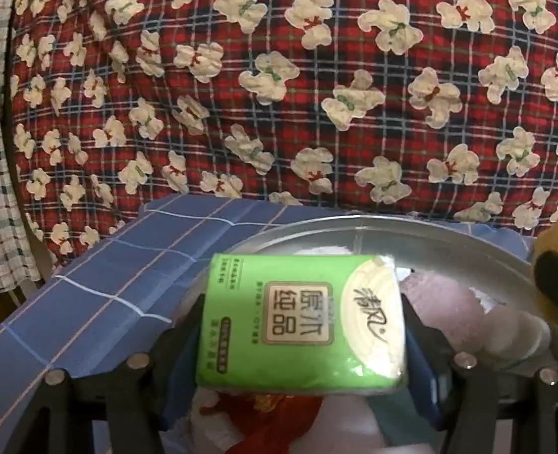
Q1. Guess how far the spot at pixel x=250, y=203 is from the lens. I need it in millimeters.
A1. About 463mm.

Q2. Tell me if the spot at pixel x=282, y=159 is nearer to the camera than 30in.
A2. yes

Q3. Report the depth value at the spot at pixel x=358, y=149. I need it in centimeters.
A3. I'd say 37.8cm.

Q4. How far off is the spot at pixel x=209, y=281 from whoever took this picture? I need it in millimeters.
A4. Roughly 105mm.

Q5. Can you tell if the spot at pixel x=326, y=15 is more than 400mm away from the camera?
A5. no

